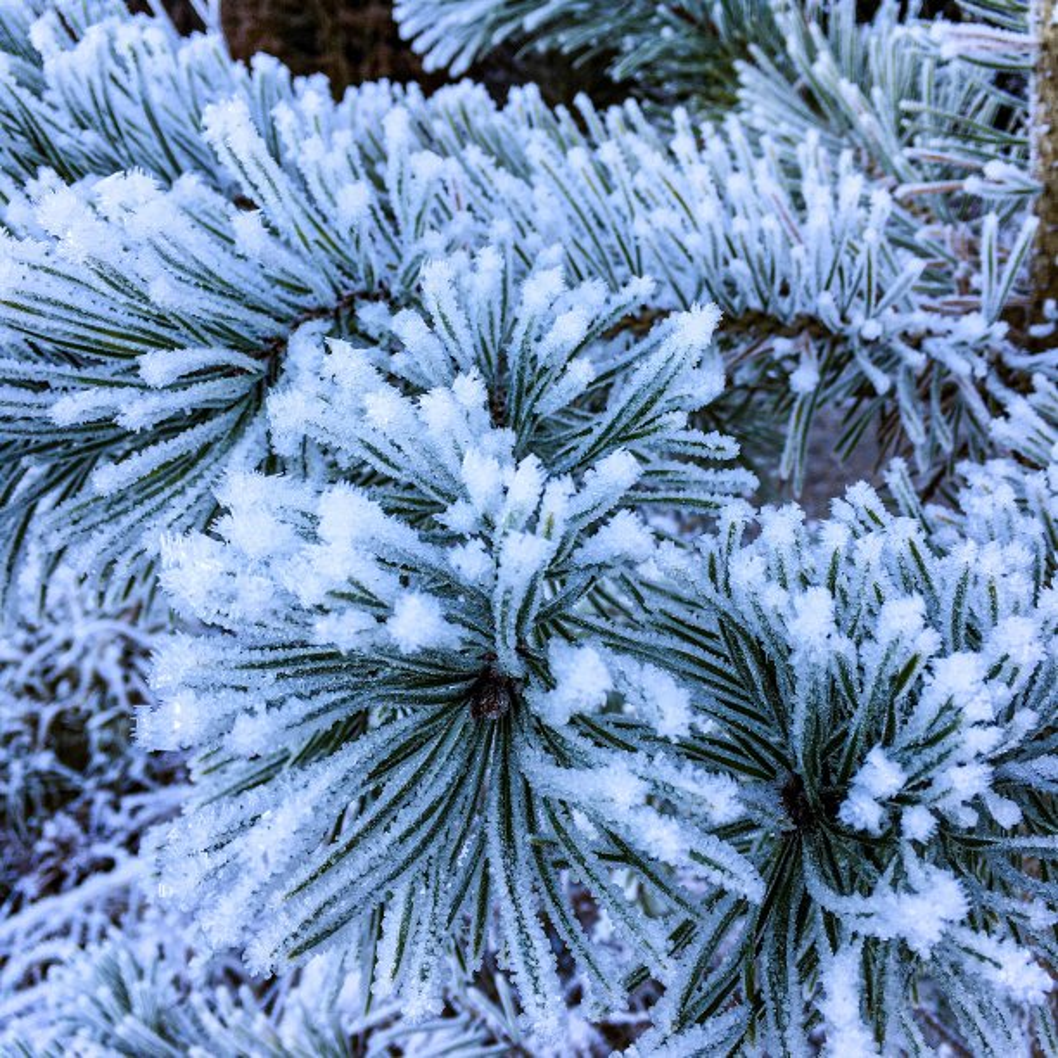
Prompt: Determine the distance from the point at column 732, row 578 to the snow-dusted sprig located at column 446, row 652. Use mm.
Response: 59 mm

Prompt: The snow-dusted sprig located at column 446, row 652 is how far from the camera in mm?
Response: 271 mm

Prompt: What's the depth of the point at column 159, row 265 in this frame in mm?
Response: 308 mm

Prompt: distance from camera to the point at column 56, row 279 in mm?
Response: 299 mm

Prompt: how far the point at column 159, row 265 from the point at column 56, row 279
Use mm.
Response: 22 mm

